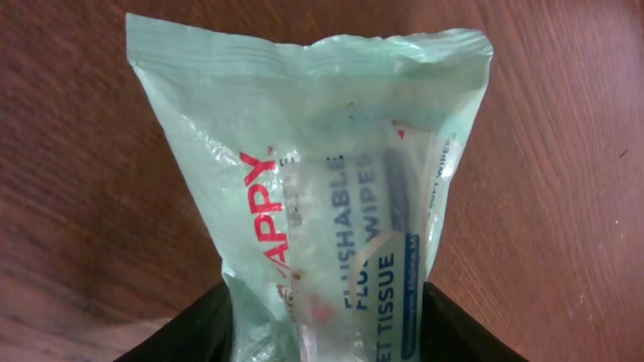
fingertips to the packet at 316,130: 5.0 centimetres
